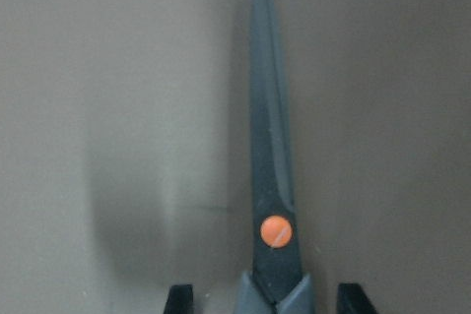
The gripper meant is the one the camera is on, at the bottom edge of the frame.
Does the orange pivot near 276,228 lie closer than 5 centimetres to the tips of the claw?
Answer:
Yes.
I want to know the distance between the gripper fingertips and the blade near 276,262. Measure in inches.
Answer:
1.0 inches, roughly.
